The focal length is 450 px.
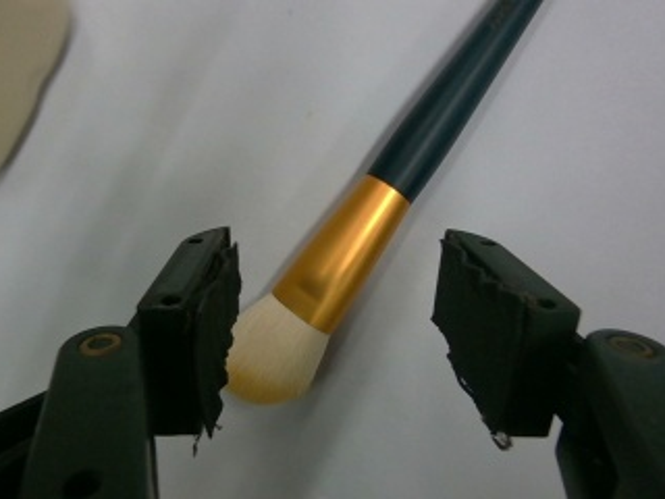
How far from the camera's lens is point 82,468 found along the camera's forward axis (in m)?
0.045

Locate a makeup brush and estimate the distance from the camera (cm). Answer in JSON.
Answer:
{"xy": [343, 258], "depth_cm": 13.2}

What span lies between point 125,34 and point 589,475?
6.62 inches

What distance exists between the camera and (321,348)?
0.437 ft

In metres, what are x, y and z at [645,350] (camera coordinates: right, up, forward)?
(0.046, -0.015, 0.070)

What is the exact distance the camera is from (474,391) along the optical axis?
8.8cm

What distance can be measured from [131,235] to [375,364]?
0.091 metres

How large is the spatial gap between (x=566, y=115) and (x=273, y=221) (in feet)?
0.322

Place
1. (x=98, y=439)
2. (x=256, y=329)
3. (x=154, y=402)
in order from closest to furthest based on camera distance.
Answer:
(x=98, y=439), (x=154, y=402), (x=256, y=329)

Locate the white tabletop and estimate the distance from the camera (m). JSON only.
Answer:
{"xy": [605, 125], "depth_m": 0.147}

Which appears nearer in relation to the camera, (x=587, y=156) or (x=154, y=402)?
(x=154, y=402)

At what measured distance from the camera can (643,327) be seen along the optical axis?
0.149m

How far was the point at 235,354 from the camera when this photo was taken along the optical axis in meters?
0.128

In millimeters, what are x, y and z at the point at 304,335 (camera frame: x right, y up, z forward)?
(-8, -25, 129)

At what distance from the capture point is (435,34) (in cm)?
14.6

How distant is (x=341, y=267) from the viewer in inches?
5.18

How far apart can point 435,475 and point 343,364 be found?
46 millimetres

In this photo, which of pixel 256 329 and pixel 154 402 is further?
pixel 256 329

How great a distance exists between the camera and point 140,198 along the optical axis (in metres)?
0.147
